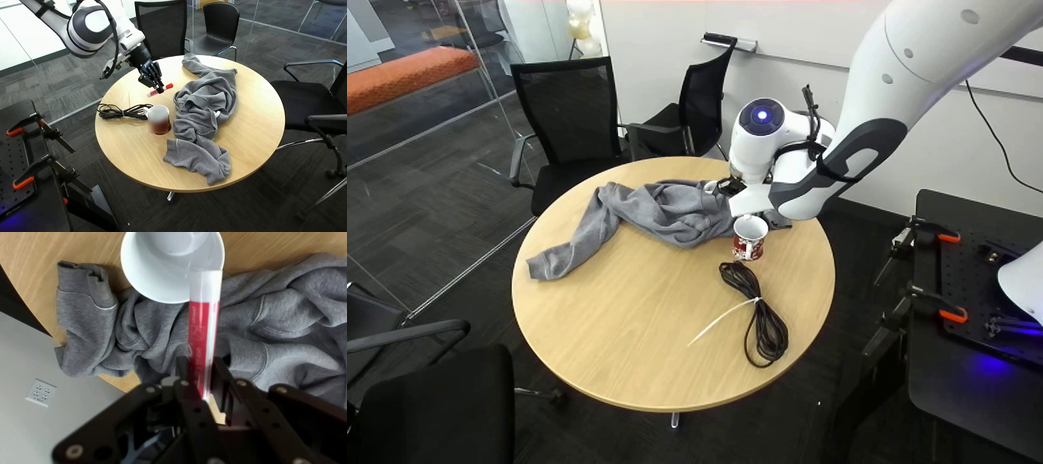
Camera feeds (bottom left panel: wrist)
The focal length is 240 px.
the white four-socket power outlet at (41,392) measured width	11.7cm
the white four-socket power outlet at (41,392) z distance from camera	137.4cm
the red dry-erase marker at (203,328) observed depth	14.5cm
